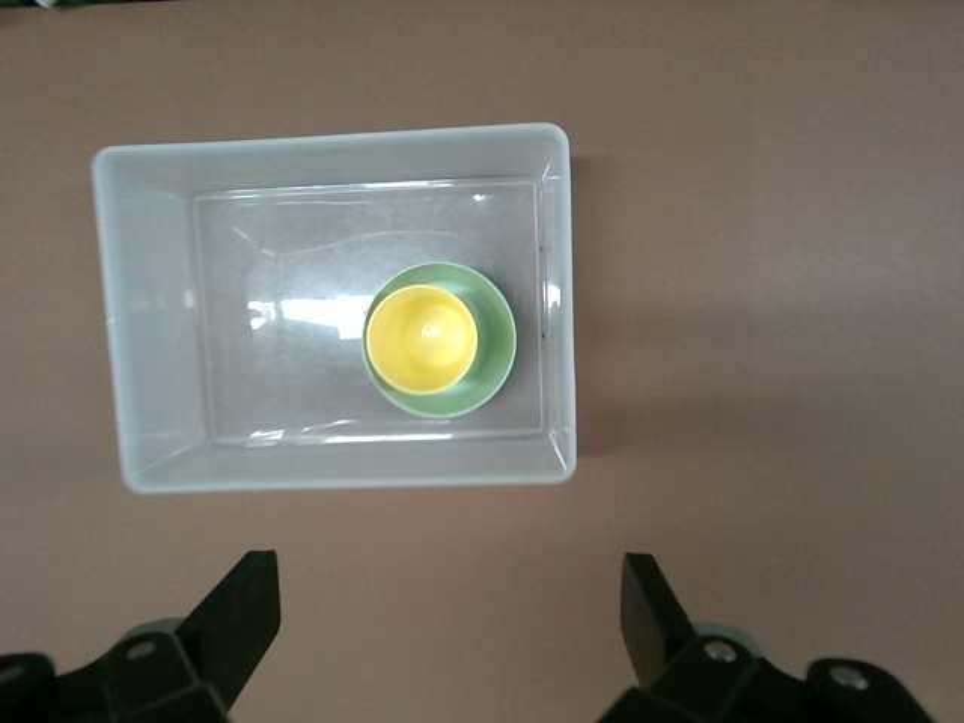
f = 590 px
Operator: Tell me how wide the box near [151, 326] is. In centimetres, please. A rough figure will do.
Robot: 32 cm
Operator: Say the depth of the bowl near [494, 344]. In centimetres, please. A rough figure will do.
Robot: 44 cm
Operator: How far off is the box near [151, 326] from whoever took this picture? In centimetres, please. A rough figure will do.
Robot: 45 cm
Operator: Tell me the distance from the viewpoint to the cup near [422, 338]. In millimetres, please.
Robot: 426 mm
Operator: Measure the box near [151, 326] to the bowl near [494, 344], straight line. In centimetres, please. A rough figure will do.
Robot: 26 cm
